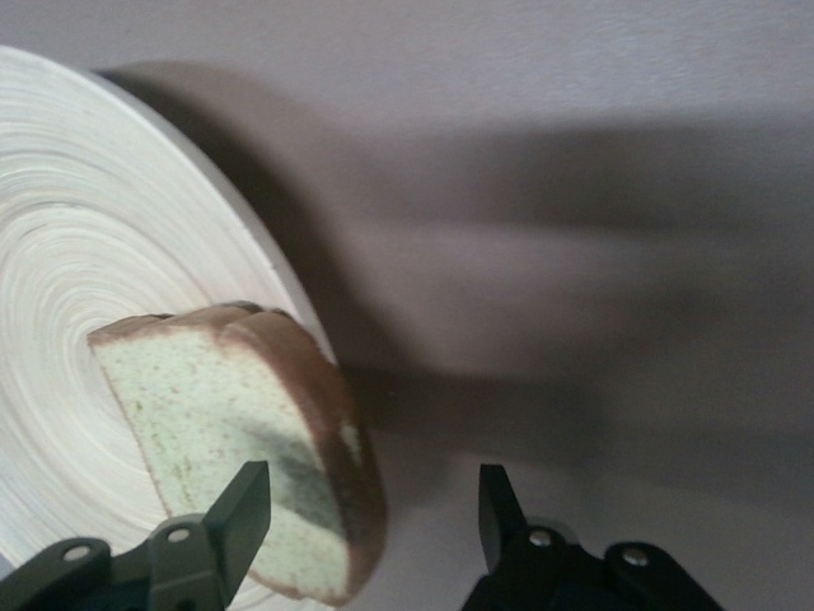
If the gripper were to line up with the bread, would it shift left or right? left
pointing at the plate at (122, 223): required horizontal and vertical move
I need it in centimetres. Just the number. Positive means right and down. (-11.0, -9.0)
As the gripper's camera sees it, which way, up or down, to aim at the bread? up
The plate: still ahead of the fingertips after they advance 3 cm in the direction they face? Yes
